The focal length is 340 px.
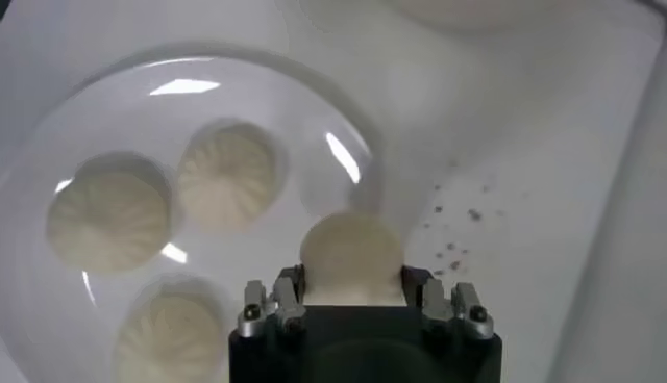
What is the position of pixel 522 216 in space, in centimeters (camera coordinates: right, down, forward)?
(21.5, 2.8, 39.4)

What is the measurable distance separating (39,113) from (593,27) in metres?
0.590

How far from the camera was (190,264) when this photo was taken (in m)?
0.315

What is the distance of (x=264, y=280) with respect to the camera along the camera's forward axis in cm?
33.0

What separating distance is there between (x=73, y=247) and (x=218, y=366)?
168mm

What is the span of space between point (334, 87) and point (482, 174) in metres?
0.190

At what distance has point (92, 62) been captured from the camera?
0.966 feet

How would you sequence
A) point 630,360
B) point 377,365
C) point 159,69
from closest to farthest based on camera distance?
point 377,365 → point 159,69 → point 630,360

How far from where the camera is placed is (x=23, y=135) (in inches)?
11.23

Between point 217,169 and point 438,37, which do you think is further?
point 438,37

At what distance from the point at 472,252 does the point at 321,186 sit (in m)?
0.190

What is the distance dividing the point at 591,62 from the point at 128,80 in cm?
50.1

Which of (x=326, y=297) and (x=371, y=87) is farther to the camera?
(x=371, y=87)

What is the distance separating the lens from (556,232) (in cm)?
40.5

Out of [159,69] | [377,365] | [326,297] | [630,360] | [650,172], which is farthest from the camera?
[650,172]

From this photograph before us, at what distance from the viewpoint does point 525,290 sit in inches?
15.67

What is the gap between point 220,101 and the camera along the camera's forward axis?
0.303m

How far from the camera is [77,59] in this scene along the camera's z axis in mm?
292

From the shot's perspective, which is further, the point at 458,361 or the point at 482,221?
the point at 482,221

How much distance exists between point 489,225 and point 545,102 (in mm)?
160

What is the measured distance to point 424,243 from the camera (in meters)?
0.369

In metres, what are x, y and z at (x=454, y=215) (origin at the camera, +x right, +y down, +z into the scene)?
(0.130, 0.025, 0.376)

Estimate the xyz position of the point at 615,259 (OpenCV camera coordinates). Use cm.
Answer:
(29.6, 7.1, 36.0)
